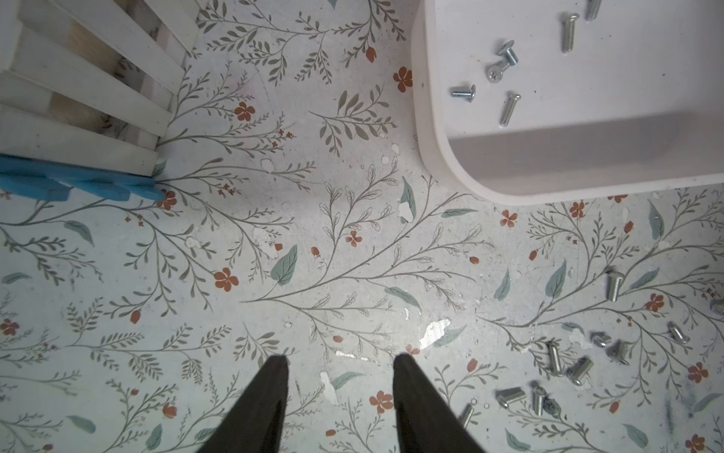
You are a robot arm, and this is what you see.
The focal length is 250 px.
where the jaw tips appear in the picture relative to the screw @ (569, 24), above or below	below
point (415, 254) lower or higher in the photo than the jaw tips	higher
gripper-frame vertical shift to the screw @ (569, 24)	13 centimetres up
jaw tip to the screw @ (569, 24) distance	27 centimetres
